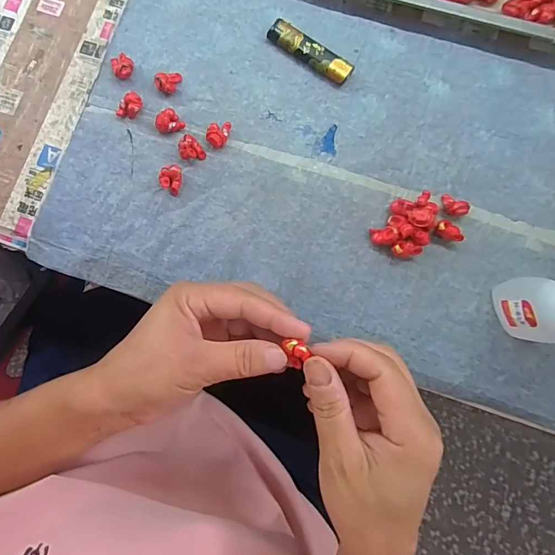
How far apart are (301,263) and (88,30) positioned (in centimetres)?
28.1

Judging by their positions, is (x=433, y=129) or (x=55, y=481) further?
(x=433, y=129)

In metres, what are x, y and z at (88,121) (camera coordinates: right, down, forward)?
(-0.164, -0.136, 0.315)

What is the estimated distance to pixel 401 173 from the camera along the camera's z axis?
1.133ft

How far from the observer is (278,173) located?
0.334 meters

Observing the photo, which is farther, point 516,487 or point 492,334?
point 516,487

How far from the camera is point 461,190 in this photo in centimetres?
35.0

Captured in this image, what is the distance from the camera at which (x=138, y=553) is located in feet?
0.775

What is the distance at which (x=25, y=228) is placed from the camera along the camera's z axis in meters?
0.306

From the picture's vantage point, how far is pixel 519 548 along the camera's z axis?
1.067 m

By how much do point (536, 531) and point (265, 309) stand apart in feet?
3.618

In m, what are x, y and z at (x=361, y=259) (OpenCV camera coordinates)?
(0.064, -0.019, 0.340)

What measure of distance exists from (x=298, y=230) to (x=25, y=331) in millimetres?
376

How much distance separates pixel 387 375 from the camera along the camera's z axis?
0.248m

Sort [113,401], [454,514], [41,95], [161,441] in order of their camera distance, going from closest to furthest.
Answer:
[113,401] → [41,95] → [161,441] → [454,514]

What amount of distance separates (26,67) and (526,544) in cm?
129.5

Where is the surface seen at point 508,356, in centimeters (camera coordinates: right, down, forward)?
(16.9, 5.4, 34.8)

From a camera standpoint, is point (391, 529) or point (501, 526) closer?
point (391, 529)

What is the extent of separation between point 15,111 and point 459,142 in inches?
15.03

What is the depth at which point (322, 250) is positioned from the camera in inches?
13.19

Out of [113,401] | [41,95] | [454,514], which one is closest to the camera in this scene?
[113,401]

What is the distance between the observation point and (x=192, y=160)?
324mm

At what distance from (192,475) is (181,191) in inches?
9.12
